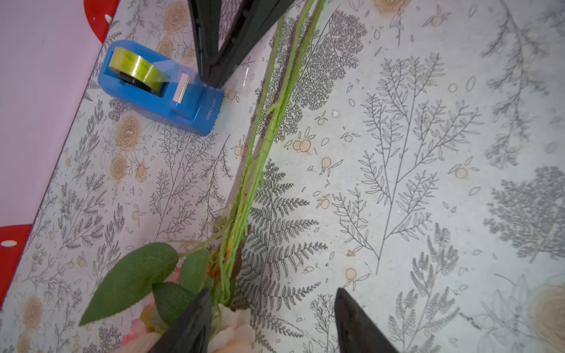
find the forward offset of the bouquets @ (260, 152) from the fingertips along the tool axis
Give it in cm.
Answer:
10.1 cm
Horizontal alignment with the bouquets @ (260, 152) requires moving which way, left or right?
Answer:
Left
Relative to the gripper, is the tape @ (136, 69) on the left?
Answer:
Yep
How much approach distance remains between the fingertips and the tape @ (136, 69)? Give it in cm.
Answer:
13.7 cm
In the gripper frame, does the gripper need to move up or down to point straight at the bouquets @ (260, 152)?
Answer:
Up
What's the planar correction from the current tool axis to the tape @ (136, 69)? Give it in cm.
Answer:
12.3 cm to the left and 9.3 cm up
